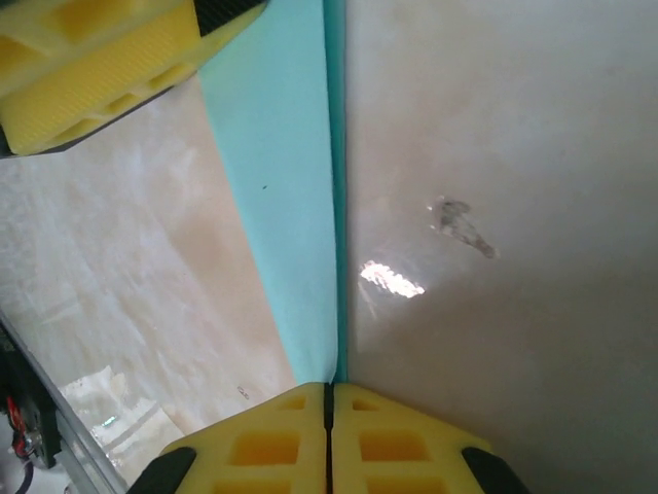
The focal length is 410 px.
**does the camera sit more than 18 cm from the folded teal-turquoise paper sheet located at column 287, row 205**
no

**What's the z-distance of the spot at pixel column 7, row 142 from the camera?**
Somewhere near 8.0 cm.

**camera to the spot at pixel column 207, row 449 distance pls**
It's 6.3 cm away.

